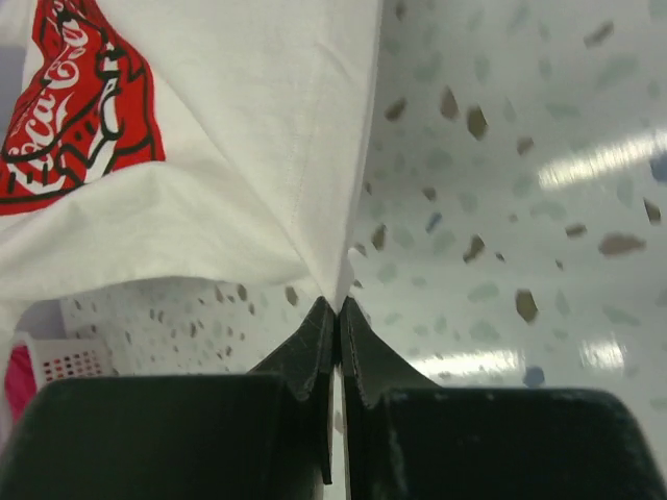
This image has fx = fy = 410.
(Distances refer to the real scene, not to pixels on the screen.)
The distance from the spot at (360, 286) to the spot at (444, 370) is 0.090 m.
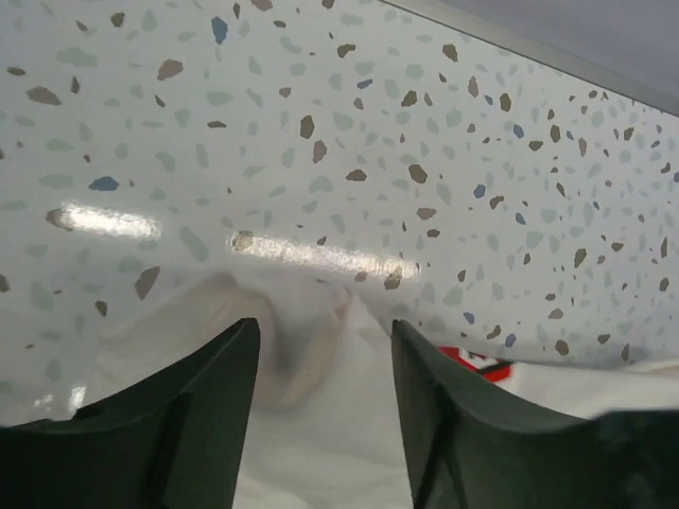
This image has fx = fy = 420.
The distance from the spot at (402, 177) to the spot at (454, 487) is 0.337 m.
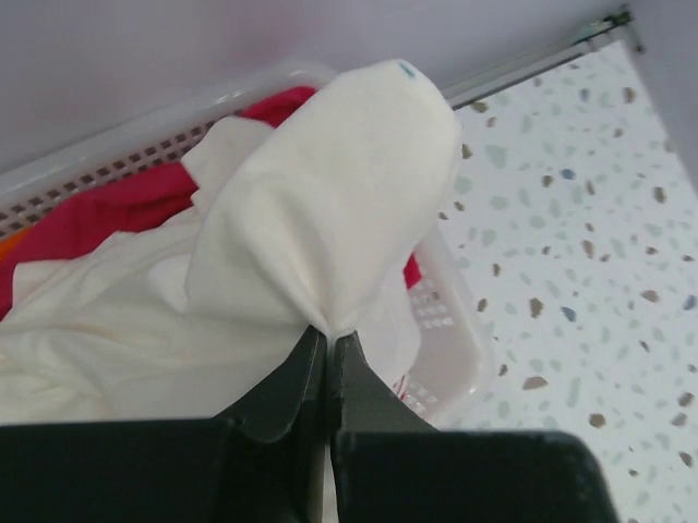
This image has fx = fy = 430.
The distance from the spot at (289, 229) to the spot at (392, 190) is 0.040 m.
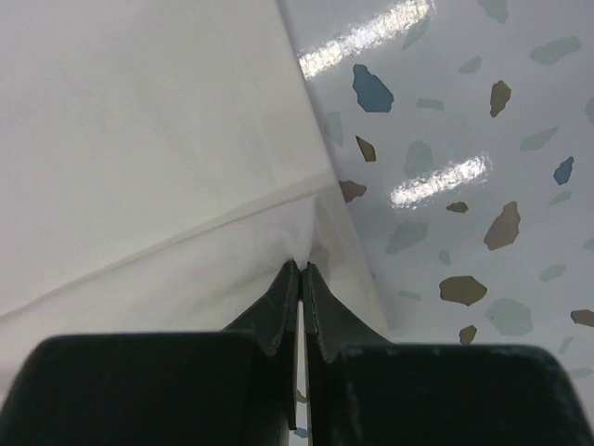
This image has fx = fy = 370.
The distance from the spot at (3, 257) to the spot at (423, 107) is 0.227 m.
